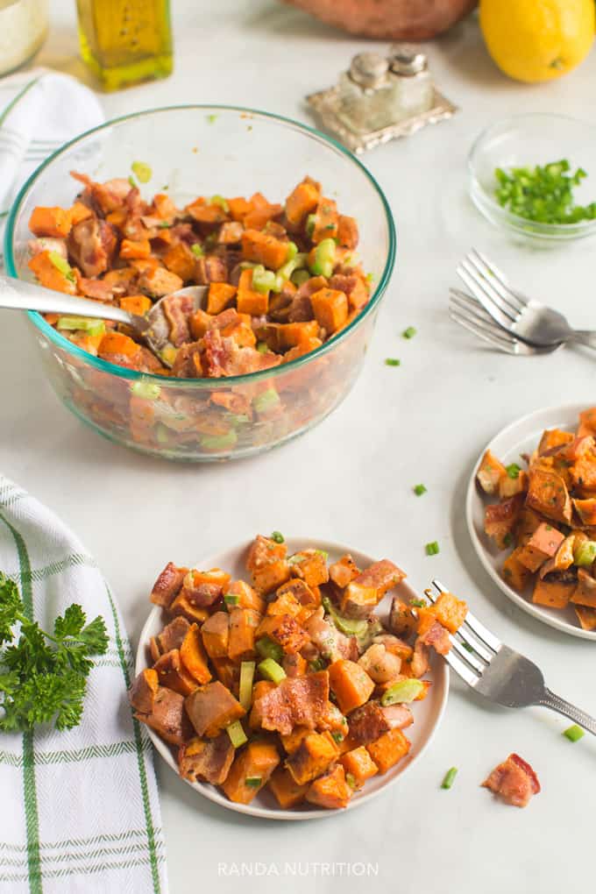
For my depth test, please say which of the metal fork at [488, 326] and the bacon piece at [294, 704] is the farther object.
The metal fork

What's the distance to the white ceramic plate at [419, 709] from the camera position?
Approximately 30.7 inches

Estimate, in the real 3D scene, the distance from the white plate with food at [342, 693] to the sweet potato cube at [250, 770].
Approximately 2.4 inches

